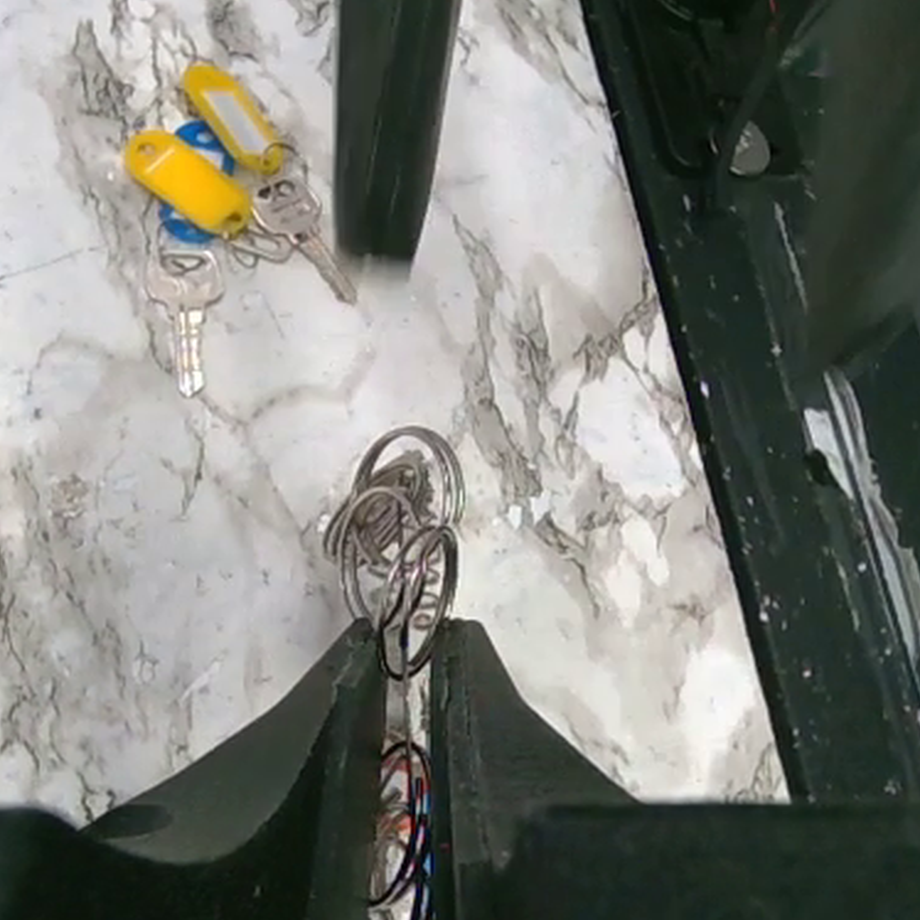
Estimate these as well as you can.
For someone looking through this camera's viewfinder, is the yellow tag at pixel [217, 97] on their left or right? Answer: left
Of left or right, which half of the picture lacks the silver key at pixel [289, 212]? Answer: right
